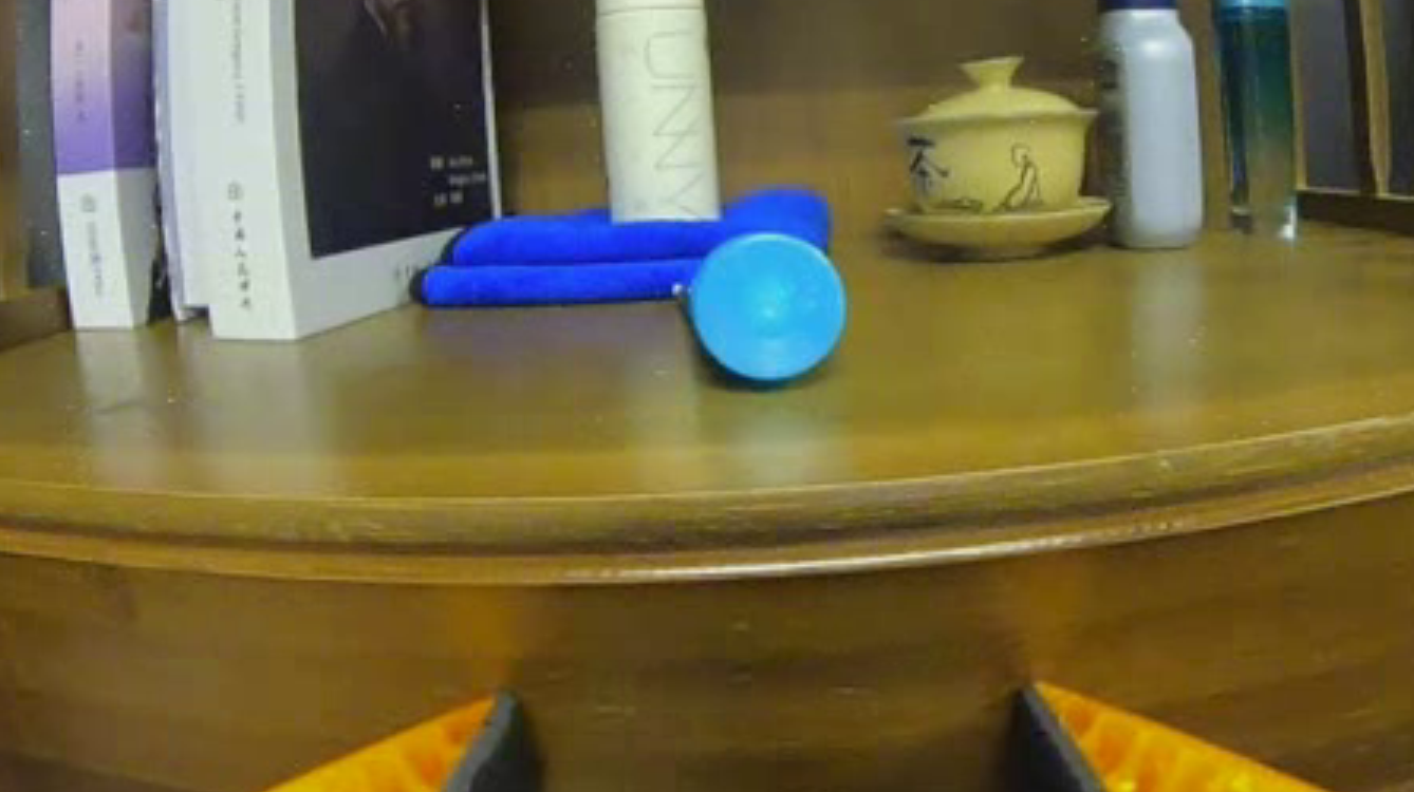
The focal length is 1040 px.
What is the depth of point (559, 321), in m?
0.308
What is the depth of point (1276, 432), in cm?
14.9
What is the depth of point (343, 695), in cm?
13.9
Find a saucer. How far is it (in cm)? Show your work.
Location: (971, 232)
Opposite edges: (906, 236), (1099, 223)
Apparent span = sqrt((1099 - 906)^2 + (236 - 223)^2) = 193 px
Physical span ≈ 7.3 cm
Depth = focal length * physical span / apparent span = 1040 * 7.3 / 193 = 39.3 cm
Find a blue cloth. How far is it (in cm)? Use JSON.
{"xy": [562, 255], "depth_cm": 35.3}
